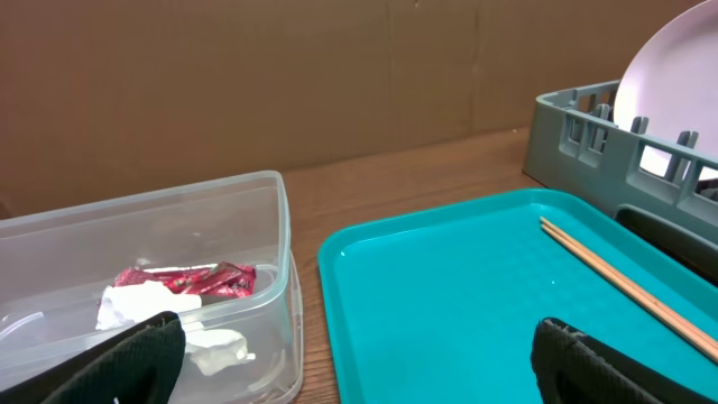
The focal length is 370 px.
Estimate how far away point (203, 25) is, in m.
0.49
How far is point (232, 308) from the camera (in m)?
0.20
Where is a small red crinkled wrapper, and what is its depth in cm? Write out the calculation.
Location: (226, 279)
Edge pixels: (121, 272), (253, 281)
Apparent size = √((253 − 121)² + (281 − 272)²) = 132 px
Real size ≈ 11.4 cm
Distance = focal length × real size / apparent size = 370 × 11.4 / 132 = 32.0 cm
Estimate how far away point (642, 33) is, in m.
0.62
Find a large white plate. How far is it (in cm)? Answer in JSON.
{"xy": [669, 82], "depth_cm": 41.3}
